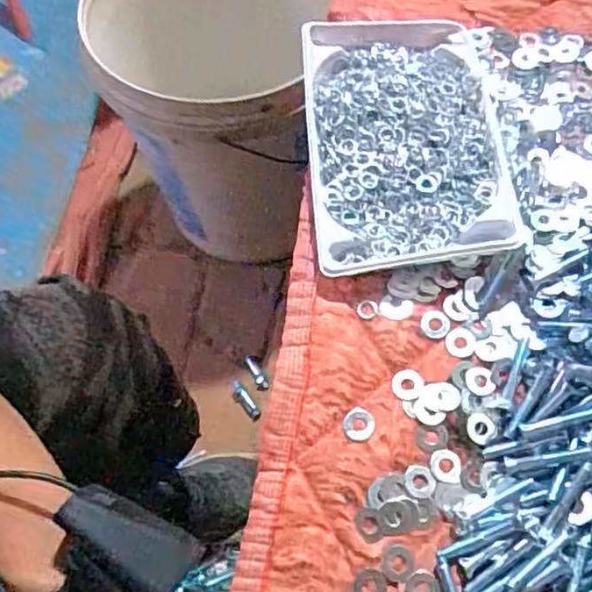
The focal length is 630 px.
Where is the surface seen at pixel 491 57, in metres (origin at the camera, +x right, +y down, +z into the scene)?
(0.178, -0.215, 0.544)

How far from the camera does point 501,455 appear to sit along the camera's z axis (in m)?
0.407

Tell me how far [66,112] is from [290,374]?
0.811 m

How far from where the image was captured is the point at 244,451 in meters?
0.863

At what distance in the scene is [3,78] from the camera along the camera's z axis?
1092mm

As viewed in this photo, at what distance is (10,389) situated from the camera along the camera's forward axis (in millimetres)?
394

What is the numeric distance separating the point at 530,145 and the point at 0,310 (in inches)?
15.67

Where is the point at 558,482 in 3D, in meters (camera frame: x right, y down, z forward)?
(0.170, 0.120, 0.382)

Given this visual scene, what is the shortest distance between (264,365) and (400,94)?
0.531 meters

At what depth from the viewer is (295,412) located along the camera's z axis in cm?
43.3

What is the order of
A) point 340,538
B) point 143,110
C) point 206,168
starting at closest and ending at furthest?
point 340,538
point 143,110
point 206,168

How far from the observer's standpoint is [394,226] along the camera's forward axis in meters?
0.468

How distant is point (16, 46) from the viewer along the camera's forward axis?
1.109 metres

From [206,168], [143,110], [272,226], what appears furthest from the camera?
[272,226]

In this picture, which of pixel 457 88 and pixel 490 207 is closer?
pixel 490 207

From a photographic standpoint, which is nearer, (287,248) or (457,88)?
(457,88)

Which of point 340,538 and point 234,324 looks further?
point 234,324

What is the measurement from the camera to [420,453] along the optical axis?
419 millimetres

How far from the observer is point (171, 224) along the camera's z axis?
1.005 metres

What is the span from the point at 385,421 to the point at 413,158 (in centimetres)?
20.5

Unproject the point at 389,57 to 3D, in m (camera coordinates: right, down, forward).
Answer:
(0.083, -0.205, 0.533)

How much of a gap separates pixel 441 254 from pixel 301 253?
0.355 feet

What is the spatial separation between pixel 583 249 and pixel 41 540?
38.6 cm
